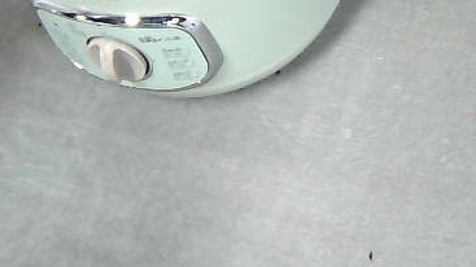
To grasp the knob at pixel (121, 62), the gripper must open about 3.8 centimeters.
